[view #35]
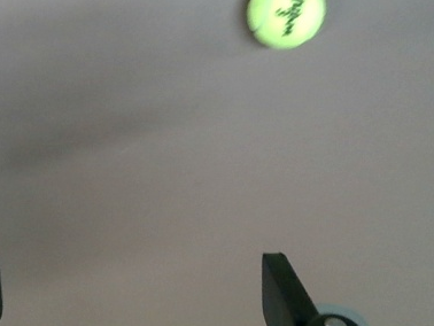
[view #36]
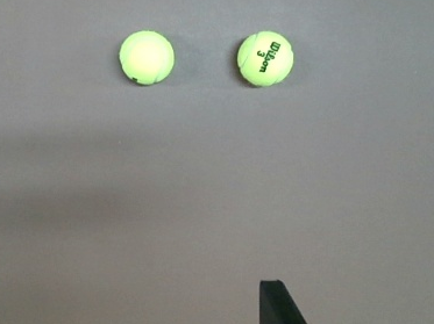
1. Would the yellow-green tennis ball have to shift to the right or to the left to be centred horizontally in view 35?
Left
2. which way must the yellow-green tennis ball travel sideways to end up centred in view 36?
Right
